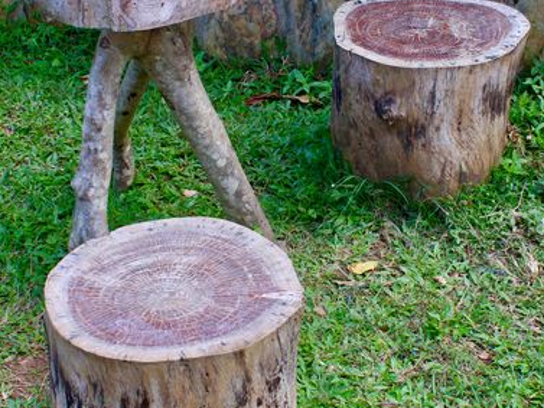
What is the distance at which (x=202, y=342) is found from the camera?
88.6 inches

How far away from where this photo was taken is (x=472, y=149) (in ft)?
11.9

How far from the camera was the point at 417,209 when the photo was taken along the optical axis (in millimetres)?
3645

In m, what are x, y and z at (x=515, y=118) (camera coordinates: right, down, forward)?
(0.98, -0.34, 4.09)

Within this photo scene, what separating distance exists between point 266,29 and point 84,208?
5.53 feet

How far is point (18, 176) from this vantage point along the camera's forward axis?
12.6 feet

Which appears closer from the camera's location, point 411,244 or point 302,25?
point 411,244

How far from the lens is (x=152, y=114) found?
4.25m

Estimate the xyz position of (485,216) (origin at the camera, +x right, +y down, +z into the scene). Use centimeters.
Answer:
(76, 5, 361)

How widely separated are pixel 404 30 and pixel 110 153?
120 centimetres

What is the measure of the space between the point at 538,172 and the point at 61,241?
5.83ft

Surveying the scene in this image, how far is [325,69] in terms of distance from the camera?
450cm

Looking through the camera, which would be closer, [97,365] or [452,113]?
[97,365]

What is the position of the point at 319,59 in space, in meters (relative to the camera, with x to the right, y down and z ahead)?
(0.21, -0.64, 4.51)

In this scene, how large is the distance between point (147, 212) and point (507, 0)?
5.82ft

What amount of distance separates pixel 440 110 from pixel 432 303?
696mm

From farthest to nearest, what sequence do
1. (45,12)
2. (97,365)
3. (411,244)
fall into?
(411,244) → (45,12) → (97,365)

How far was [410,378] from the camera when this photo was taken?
2966 millimetres

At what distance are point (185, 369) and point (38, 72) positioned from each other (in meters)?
2.70

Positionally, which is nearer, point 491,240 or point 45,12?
point 45,12

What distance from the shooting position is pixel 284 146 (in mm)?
4016

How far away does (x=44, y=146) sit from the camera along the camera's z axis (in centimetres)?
405

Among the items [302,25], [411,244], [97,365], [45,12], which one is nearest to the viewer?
[97,365]
